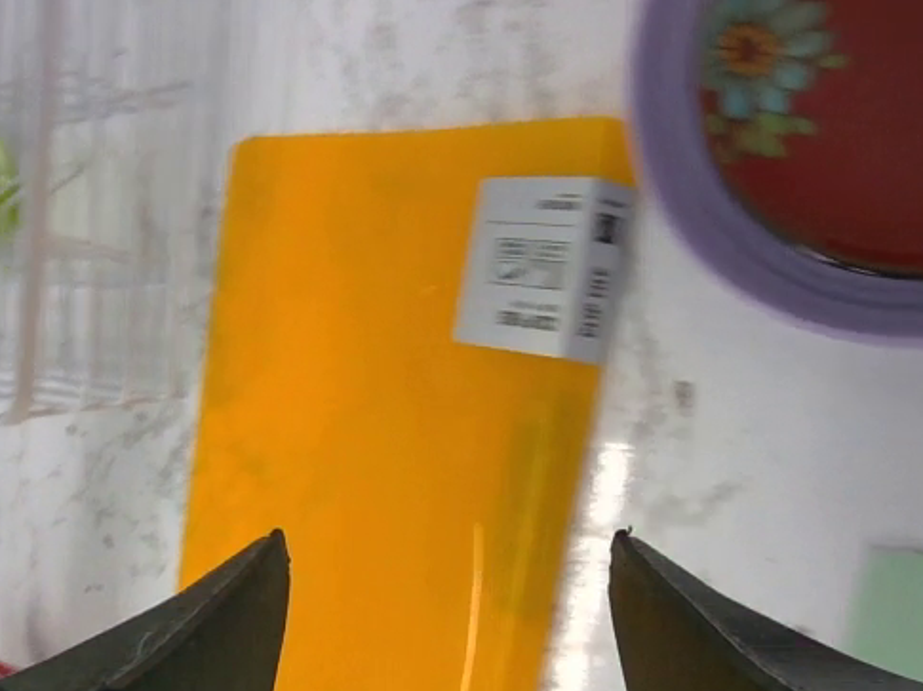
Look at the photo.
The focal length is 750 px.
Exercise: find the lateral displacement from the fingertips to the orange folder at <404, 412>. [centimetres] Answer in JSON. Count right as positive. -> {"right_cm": -2.2}
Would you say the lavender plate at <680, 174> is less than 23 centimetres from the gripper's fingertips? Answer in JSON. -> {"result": true}
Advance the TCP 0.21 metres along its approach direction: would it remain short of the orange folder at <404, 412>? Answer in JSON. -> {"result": false}
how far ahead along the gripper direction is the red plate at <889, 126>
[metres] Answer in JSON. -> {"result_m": 0.152}
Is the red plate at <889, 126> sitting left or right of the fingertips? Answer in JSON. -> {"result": "right"}
